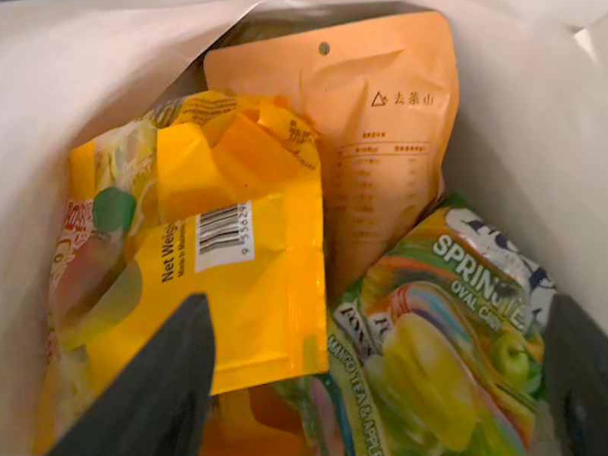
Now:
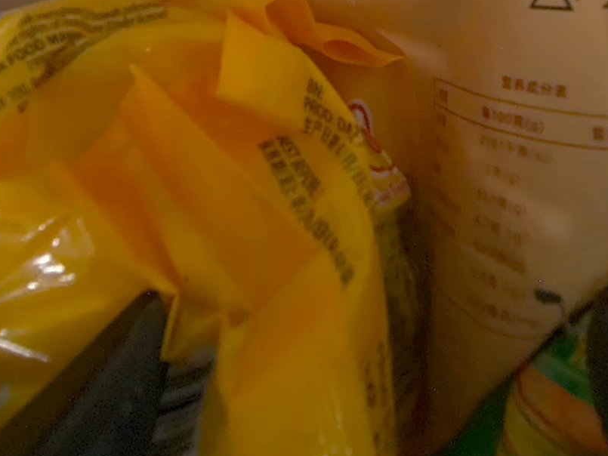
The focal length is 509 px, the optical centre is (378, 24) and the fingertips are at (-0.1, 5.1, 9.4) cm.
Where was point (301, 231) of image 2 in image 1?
[293, 159]
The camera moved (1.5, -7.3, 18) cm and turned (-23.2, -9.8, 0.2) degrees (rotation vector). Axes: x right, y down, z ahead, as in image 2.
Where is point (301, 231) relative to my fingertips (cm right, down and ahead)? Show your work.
Match in image 1: (293, 159)
Lens distortion: small
Corrected for the turn = (293, 159) rotated by (23.2, 9.8, -0.2) degrees = (383, -51)
Shift in y = -51 - 231 = -282 px
Pixels from centre = -51 - 24 = -75 px
Depth = (focal length · move down - pixels from centre · move ahead) / shift = (509 · (-7.3) - (-75) · 18) / (-282) = (-3715.7 - (-1350)) / (-282) = -2365.7 / (-282) = 8.4 cm
Right of the camera ≈ -1.3 cm
Down from the camera ≈ 3.2 cm
From the fingertips = (right, down, depth) - fingertips = (-1.3, 3.2, 8.4) - (-0.1, 5.1, 9.4) = (-1.2, -1.9, -1.0) cm
Would closing now pinch that exact spot? no
